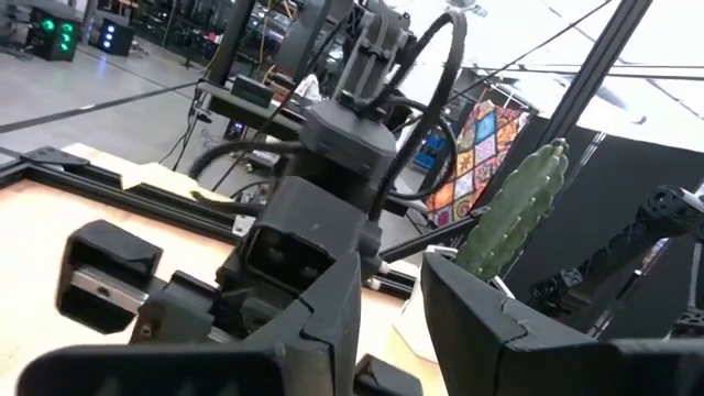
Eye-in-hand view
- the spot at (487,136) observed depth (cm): 407.7
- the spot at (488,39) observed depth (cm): 425.1
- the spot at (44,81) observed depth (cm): 335.0
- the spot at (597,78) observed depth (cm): 58.3
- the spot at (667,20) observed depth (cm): 334.9
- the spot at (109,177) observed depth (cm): 55.2
